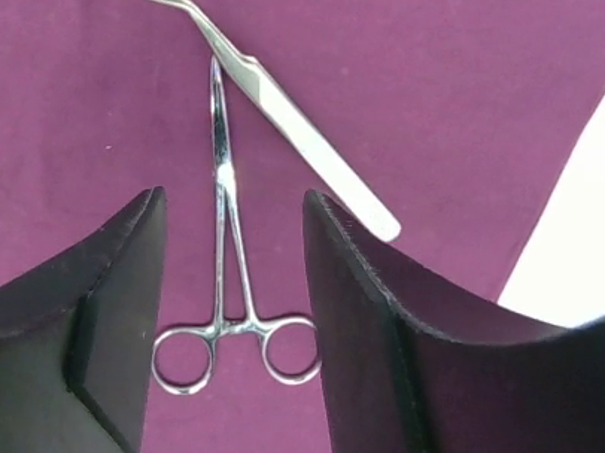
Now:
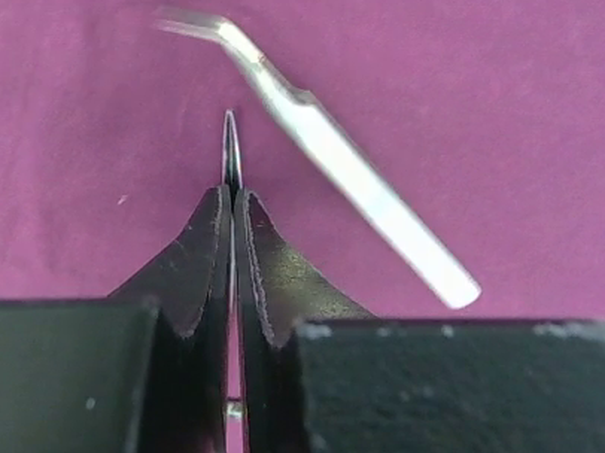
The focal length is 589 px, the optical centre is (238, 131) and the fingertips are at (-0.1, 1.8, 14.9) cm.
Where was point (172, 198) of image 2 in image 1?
[149, 145]
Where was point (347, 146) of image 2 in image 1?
[287, 100]
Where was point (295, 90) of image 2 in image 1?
[244, 53]
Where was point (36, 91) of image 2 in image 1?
[43, 56]
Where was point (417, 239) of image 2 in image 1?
[347, 180]
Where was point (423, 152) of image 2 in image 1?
[347, 105]
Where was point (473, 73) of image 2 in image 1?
[379, 41]
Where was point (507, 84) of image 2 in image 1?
[406, 50]
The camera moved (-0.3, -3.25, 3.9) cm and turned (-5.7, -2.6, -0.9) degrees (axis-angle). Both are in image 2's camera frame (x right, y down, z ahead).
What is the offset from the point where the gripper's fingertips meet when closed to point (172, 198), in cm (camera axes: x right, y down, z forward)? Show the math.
Match in image 1: (149, 145)
Lens distortion: small
Without the rotation = (149, 145) rotated by (5.7, 2.6, 0.9) degrees = (176, 85)
Shift in y = 85 − 198 = -113 px
Pixels from centre = 85 − 131 = -46 px
Depth = (focal length × move down − pixels from centre × move ahead) / shift = (589 × (-3.25) − (-46) × 3.9) / (-113) = (-1914.25 − (-179.4)) / (-113) = -1734.85 / (-113) = 15.4 cm
Right of the camera = (x − centre x) × depth / focal length = (172 − 238) × 15.4 / 589 = -1.7 cm
Down from the camera = (y − centre y) × depth / focal length = (198 − 131) × 15.4 / 589 = 1.8 cm
From the fingertips = (right, down, depth) − fingertips = (-1.7, 1.8, 15.4) − (-0.1, 1.8, 14.9) = (-1.6, 0.0, 0.5) cm
Between the fingers? yes
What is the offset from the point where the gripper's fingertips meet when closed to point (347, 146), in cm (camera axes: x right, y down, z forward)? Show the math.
Match in image 1: (287, 100)
Lens distortion: small
Without the rotation = (287, 100) rotated by (5.7, 2.6, 0.9) degrees = (316, 41)
Shift in y = 41 − 146 = -105 px
Pixels from centre = 41 − 131 = -90 px
Depth = (focal length × move down − pixels from centre × move ahead) / shift = (589 × (-3.25) − (-90) × 3.9) / (-105) = (-1914.25 − (-351)) / (-105) = -1563.25 / (-105) = 14.9 cm
Right of the camera = (x − centre x) × depth / focal length = (347 − 238) × 14.9 / 589 = 2.8 cm
Down from the camera = (y − centre y) × depth / focal length = (146 − 131) × 14.9 / 589 = 0.4 cm
From the fingertips = (right, down, depth) − fingertips = (2.8, 0.4, 14.9) − (-0.1, 1.8, 14.9) = (2.9, -1.4, 0.0) cm
Between the fingers? maybe
